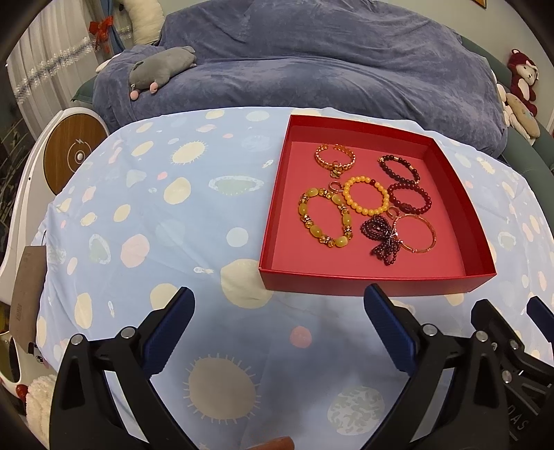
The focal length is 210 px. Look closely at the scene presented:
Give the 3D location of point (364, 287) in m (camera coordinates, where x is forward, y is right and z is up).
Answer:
(0.158, 0.070, -0.051)

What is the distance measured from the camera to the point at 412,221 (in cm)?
22.4

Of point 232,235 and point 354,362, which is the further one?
point 232,235

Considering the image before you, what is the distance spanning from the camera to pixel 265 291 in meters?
0.187

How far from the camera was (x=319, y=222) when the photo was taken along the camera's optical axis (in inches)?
8.98

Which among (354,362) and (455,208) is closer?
(354,362)

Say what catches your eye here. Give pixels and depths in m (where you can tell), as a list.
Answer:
- shallow red box [340, 262]: 0.200 m
- thin gold bangle [417, 234]
- bunched purple bead strand [381, 239]
- grey plush toy [163, 68]: 0.713 m

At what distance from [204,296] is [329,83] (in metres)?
0.826

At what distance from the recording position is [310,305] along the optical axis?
17.8 centimetres

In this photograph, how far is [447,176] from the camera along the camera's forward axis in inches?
8.90

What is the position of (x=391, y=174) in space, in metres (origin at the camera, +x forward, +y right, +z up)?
(0.267, 0.162, 0.071)

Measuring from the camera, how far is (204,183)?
274 millimetres

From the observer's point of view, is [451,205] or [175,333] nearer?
[175,333]

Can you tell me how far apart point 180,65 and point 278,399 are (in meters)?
1.301

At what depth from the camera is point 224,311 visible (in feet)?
0.583

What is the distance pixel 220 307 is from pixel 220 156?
0.225m

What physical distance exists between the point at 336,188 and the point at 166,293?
0.230m

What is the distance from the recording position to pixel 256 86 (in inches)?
27.72
